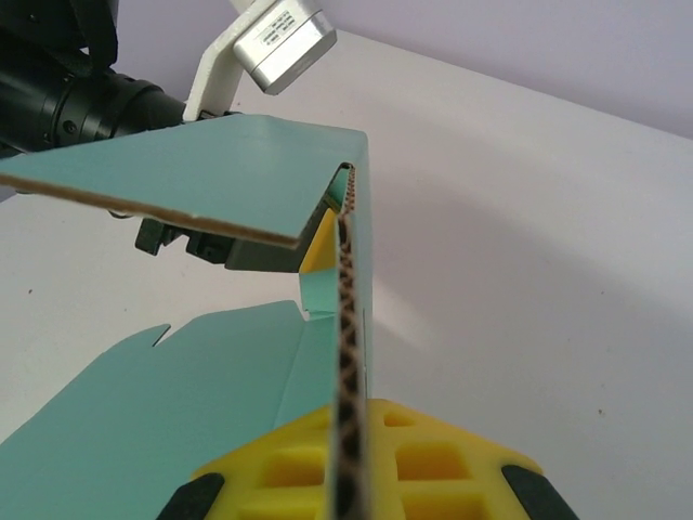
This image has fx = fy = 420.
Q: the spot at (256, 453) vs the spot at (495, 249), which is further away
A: The spot at (495, 249)
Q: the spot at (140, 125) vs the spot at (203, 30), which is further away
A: The spot at (203, 30)
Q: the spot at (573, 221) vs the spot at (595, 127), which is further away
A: The spot at (595, 127)
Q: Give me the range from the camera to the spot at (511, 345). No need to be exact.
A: 33 cm
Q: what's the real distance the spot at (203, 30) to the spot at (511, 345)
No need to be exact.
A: 60 cm
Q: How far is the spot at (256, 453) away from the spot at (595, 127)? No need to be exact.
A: 53 cm
